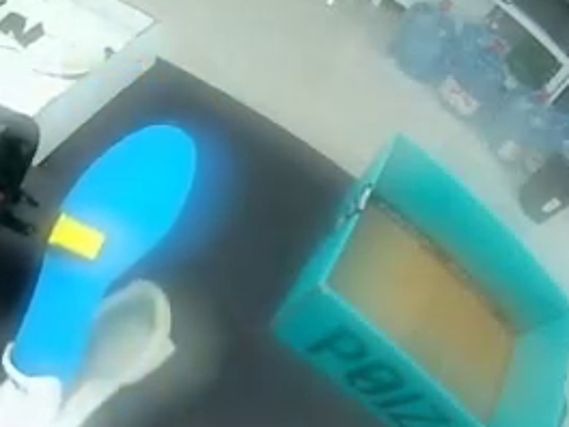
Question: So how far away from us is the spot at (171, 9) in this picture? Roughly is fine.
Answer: Roughly 2121 millimeters

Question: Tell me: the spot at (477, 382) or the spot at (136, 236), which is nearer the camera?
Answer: The spot at (136, 236)

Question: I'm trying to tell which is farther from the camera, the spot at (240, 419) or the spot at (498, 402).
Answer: The spot at (498, 402)

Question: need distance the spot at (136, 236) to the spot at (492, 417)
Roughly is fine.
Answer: Roughly 611 millimeters

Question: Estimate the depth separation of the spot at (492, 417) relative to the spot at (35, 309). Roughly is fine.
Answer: Roughly 300 millimeters

